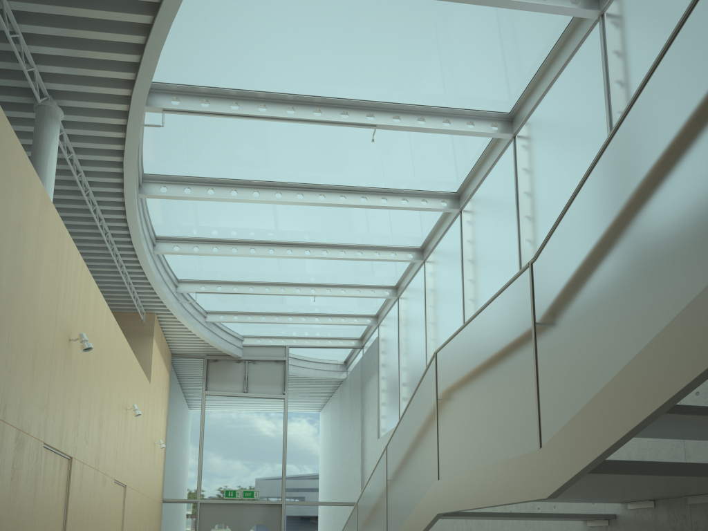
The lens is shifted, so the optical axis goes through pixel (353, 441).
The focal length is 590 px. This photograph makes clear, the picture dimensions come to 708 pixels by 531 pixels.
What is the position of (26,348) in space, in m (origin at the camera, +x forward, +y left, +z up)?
(4.66, 2.60, 0.74)

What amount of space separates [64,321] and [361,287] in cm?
707

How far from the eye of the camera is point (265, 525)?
1404cm

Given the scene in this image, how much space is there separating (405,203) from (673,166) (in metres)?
7.13

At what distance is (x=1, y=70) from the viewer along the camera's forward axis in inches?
207

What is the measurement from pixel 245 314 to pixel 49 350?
803 centimetres

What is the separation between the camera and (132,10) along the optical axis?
4657 mm

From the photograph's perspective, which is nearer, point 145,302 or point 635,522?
point 635,522

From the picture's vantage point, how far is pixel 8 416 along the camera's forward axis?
14.3 feet

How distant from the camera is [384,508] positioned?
5.95 meters

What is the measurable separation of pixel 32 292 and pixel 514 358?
12.7 feet

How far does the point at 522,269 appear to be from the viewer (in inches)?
125

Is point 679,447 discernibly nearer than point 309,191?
Yes

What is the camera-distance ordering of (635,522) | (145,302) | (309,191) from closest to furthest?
1. (635,522)
2. (309,191)
3. (145,302)

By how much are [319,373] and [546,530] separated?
983 centimetres

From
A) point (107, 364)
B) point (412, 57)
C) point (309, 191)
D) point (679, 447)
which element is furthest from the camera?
point (309, 191)

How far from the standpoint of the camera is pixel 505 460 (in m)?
3.26

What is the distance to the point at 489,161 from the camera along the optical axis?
7566 millimetres

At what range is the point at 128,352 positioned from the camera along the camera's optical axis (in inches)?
348

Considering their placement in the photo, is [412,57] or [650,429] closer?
[650,429]

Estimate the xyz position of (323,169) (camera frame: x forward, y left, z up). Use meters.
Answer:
(7.75, 0.41, 3.58)

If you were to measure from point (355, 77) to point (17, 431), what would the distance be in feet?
15.9

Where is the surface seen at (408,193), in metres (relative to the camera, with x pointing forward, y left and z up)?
(8.43, -0.79, 3.56)
